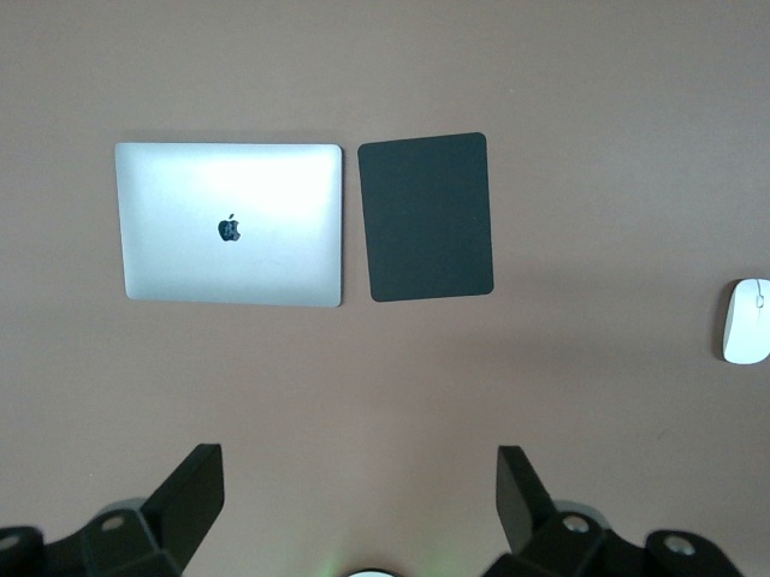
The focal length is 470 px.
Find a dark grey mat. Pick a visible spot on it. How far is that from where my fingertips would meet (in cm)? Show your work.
Where the fingertips would meet: at (359, 469), depth ≈ 16.4 cm
Dark grey mat: at (427, 216), depth ≈ 61.1 cm
Forward = object depth - fingertip depth = 61.1 - 16.4 = 44.7 cm
Right of the fingertips ≈ 6.1 cm
Down from the fingertips ≈ -16.3 cm
Total distance = sqrt(forward^2 + right^2 + down^2) = sqrt(44.7^2 + 6.1^2 + (-16.3)^2) = 48.0 cm
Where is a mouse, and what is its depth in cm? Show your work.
Location: (745, 321)
Opposite edges: (745, 279), (745, 364)
Size in the image = 364 - 279 = 85 px
Actual size ≈ 11.2 cm
Distance from the camera = focal length * actual size / size in the image = 470 * 11.2 / 85 = 61.9 cm
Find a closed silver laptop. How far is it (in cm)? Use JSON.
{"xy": [230, 224], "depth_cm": 62.1}
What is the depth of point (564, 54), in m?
0.57
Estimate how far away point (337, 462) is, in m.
0.68
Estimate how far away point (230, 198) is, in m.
0.61
